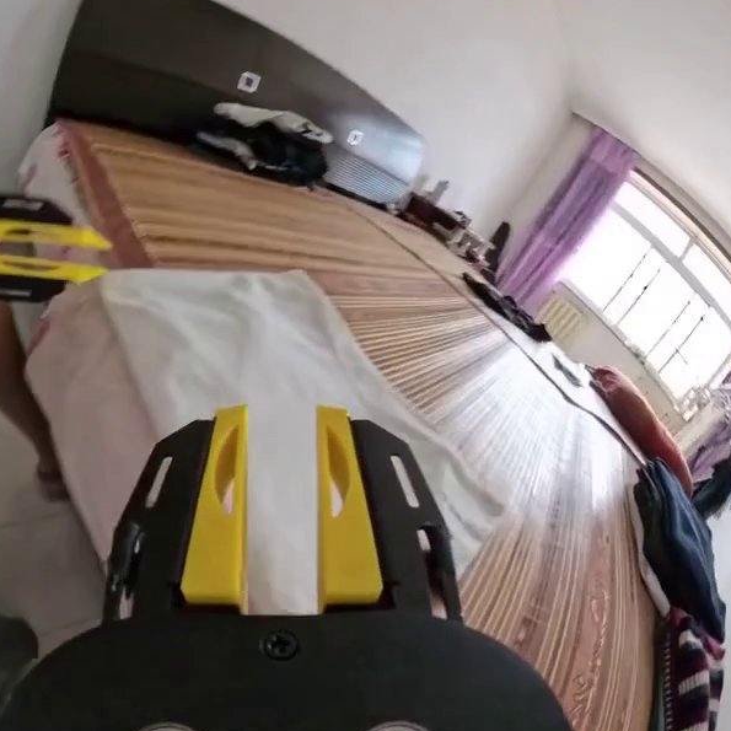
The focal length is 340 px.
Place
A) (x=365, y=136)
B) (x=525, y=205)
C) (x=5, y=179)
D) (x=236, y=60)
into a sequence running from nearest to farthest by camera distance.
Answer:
(x=5, y=179)
(x=236, y=60)
(x=365, y=136)
(x=525, y=205)

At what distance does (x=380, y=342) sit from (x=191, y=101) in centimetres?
147.9

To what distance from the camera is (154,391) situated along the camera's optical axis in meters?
0.30

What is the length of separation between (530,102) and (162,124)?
3951 millimetres

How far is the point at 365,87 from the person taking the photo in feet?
6.26

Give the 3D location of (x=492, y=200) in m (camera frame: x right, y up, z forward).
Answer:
(1.728, 2.100, 4.174)

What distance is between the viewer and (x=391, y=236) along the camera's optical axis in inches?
63.23

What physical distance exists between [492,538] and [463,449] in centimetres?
16.1

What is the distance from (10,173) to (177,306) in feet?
4.95

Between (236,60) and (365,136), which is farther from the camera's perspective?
(365,136)

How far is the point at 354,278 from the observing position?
0.88 metres

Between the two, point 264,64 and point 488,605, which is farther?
point 264,64

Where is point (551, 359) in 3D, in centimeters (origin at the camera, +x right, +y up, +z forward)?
(93.5, 3.1, 164.2)

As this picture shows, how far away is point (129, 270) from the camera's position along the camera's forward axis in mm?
381

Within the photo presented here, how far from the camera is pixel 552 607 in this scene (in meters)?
0.40

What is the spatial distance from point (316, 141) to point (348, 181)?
1.09m

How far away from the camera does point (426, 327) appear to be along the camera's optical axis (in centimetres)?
90.6

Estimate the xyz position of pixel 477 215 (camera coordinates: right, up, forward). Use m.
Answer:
(1.511, 1.902, 4.224)

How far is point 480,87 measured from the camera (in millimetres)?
2545

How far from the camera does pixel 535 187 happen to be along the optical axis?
14.690 feet

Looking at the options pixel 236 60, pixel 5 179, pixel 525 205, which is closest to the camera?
pixel 5 179

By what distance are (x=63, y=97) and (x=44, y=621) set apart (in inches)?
70.03

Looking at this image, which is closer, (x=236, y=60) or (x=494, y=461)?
(x=494, y=461)
